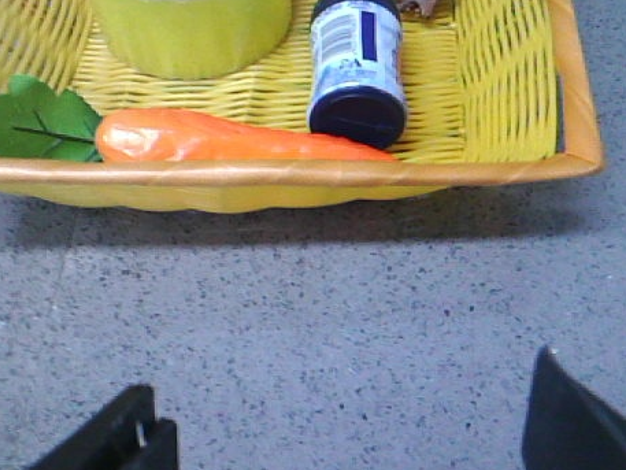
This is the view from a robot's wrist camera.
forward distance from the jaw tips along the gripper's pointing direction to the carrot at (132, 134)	19.4 cm.
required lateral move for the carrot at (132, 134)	Left.
